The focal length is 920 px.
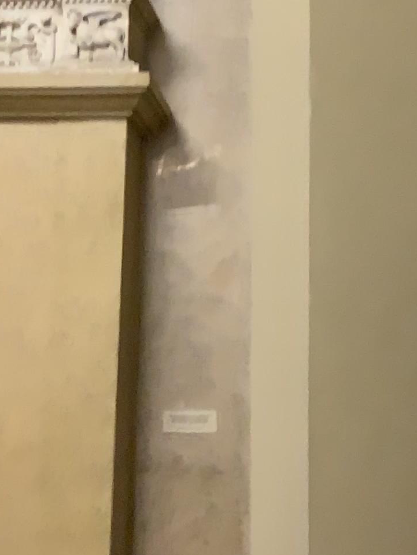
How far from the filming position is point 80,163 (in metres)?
2.87

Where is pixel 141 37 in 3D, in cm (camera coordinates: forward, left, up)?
(316, 23, 82)

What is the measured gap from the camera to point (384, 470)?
250cm

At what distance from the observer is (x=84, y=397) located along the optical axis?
9.07 ft

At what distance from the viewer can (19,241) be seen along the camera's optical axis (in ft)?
9.39

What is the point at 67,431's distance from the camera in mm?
2757

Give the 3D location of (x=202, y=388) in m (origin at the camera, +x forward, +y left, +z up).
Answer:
(2.96, 0.02, -0.35)

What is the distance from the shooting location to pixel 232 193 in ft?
9.97

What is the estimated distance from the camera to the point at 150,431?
2985 mm

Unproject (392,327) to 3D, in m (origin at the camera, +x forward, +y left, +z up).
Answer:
(2.56, -0.52, -0.14)

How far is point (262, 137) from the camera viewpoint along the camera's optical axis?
296cm

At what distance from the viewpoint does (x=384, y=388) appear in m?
2.54
